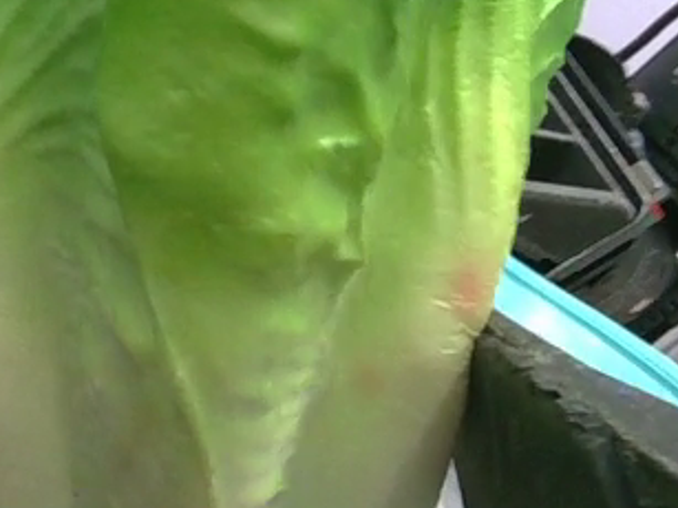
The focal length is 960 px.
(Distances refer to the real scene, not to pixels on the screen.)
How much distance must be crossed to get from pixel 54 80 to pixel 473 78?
42mm

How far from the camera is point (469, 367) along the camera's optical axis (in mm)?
131

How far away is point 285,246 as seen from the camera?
0.09 m

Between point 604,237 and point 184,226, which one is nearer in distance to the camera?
point 184,226

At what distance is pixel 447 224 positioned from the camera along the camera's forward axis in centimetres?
10.6

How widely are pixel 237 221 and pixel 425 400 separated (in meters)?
0.04

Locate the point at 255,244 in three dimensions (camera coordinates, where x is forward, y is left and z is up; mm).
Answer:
(90, 8, 1)

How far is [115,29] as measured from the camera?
0.270 feet

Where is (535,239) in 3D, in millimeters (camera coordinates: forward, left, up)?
(219, -43, 4)

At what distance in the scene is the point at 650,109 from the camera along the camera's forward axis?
1.043ft

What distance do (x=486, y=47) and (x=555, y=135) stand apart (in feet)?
0.46

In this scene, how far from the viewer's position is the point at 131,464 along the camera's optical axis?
104mm

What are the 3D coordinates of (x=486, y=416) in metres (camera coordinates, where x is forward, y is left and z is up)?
(0.126, -0.018, -0.020)

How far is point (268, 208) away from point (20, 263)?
0.03 m

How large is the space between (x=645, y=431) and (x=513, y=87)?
0.04m

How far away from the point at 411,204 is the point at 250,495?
0.117 feet

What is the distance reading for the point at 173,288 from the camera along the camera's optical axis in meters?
0.09

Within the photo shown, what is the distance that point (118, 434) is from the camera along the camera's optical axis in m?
0.10

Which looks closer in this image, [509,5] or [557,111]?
[509,5]

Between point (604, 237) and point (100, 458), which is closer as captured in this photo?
point (100, 458)

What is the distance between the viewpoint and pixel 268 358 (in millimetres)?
97
